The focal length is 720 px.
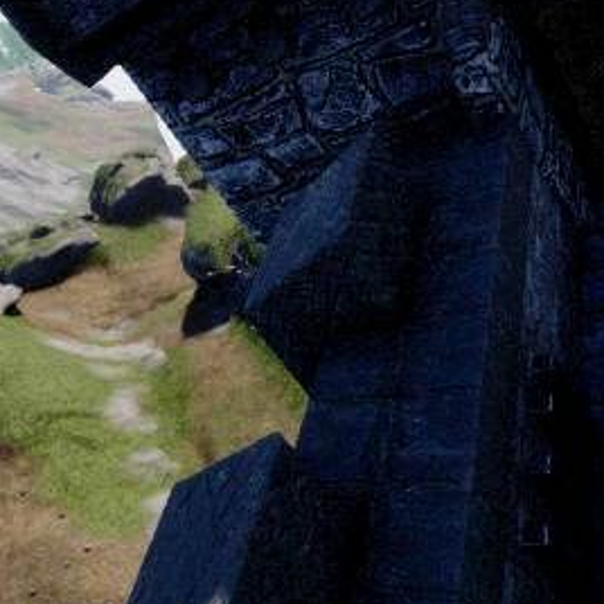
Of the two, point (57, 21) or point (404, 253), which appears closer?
point (404, 253)

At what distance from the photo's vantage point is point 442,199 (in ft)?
22.0

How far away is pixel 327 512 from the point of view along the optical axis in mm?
4424

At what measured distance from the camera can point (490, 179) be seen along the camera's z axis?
6.56 meters

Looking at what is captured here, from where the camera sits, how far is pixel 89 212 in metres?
48.8

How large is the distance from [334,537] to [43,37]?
560cm

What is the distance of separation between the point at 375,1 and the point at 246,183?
274cm

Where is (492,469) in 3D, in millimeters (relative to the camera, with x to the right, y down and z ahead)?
(1120, 1037, 4924)

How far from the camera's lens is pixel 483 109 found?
7110 millimetres

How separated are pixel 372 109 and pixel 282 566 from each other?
497 centimetres

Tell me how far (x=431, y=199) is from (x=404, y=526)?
3.19 m

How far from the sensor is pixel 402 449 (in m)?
5.00

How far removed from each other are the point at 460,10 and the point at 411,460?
13.0ft

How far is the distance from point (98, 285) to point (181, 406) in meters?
17.6

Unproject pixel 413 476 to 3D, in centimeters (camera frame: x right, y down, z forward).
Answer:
(64, 108, 481)

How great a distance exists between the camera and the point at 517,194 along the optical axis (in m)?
6.69

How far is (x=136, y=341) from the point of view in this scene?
3674 centimetres

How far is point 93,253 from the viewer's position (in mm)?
46359

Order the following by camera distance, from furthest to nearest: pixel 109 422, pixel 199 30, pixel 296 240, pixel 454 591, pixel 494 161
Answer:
pixel 109 422, pixel 199 30, pixel 494 161, pixel 296 240, pixel 454 591

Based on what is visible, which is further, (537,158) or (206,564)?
(537,158)

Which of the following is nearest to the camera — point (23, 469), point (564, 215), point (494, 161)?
point (494, 161)

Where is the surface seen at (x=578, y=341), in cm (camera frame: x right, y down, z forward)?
(236, 34, 720)

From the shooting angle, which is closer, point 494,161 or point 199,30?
point 494,161
